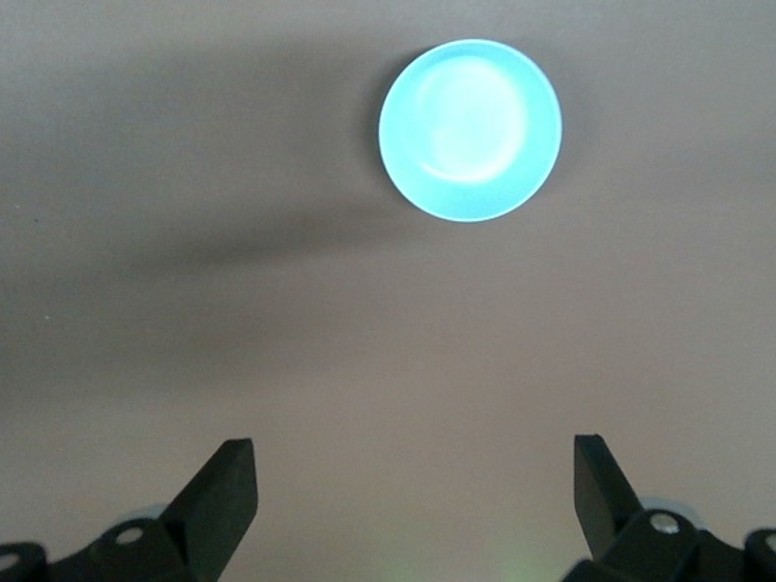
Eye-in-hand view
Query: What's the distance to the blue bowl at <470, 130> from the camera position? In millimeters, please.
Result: 384 millimeters, roughly.
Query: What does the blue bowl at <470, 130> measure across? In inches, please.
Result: 4.8 inches, roughly.
